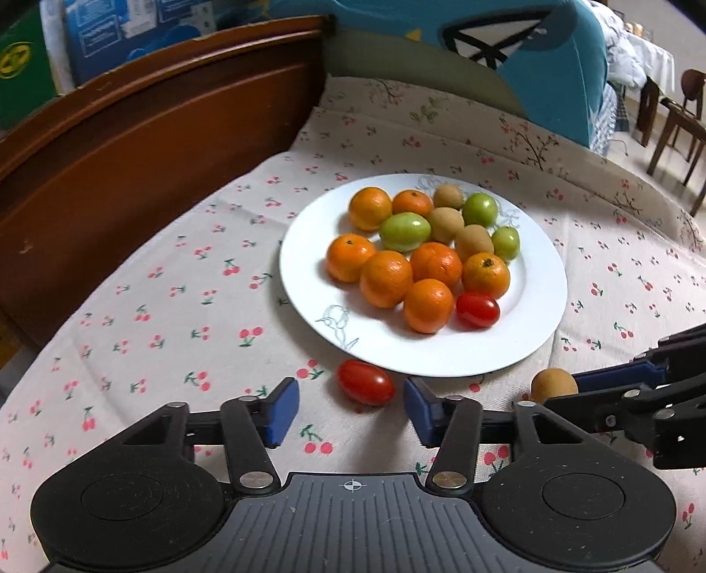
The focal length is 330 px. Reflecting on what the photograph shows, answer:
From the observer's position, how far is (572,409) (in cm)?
11.5

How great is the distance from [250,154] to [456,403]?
13.48 inches

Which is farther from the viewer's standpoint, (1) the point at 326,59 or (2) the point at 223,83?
(1) the point at 326,59

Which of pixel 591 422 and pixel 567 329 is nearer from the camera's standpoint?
pixel 591 422

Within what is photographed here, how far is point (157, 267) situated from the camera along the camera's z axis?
0.24 meters

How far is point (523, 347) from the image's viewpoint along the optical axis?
16.6 centimetres

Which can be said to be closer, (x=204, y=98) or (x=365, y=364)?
(x=365, y=364)

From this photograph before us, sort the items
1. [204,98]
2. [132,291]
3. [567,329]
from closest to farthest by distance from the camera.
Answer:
[567,329], [132,291], [204,98]

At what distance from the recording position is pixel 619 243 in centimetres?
23.8

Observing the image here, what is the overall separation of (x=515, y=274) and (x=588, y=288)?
0.07 meters

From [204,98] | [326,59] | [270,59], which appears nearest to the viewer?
[204,98]

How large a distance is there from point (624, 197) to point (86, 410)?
0.49m

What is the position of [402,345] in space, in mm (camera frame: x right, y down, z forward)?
(26, 22, 174)

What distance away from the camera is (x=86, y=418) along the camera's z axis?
15.2 centimetres

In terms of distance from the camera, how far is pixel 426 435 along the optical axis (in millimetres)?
105

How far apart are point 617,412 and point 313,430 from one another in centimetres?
14.0

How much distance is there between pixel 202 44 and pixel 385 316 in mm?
286

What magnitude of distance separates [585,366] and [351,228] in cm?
19.5

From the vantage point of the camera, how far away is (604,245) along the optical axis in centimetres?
23.8

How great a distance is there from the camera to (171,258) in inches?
9.58

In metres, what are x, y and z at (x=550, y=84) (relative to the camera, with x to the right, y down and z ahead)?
(0.170, -0.190, 0.199)

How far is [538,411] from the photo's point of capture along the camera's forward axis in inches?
3.36

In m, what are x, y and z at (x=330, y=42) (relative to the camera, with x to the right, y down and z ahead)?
(-0.029, -0.325, 0.311)
